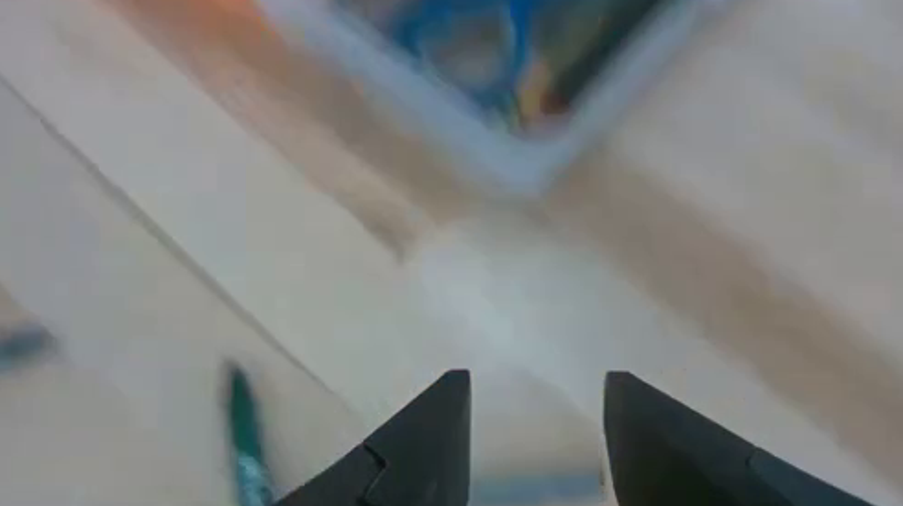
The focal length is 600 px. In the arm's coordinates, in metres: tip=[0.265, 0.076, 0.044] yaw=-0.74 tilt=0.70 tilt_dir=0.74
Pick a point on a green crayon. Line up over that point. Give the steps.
Green crayon: pixel (243, 444)
Going straight down, the gripper lands at: (503, 433)
Offset right in the image ≈ -0.072 m
Offset up in the image ≈ -0.004 m
Image right, in the arm's axes = (cos(yaw), sin(yaw)) = (cos(-0.74), sin(-0.74)) = (0.738, -0.674)
Image up, in the arm's axes = (-sin(yaw), cos(yaw)) = (0.674, 0.738)
Move = offset right * image right + offset up * image up = -0.072 * (0.738, -0.674) + (-0.004) * (0.674, 0.738) = (-0.056, 0.046) m
Goal = tip + move = (0.265, 0.076) + (-0.056, 0.046) = (0.209, 0.122) m
Distance to move = sqrt((-0.056)^2 + 0.046^2) = 0.072 m
Already lined up (within 0.02 m)? 0.072 >= 0.02, so no
